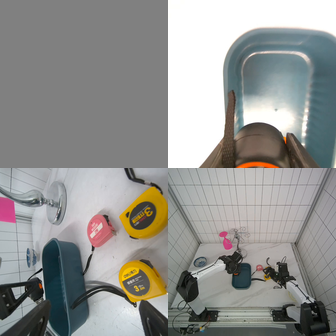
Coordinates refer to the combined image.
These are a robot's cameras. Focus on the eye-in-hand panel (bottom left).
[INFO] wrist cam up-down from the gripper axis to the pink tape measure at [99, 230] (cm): up: 3.8
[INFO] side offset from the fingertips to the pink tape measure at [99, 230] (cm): right: 0.7
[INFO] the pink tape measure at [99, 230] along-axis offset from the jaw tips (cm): 13.0
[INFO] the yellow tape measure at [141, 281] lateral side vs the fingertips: right
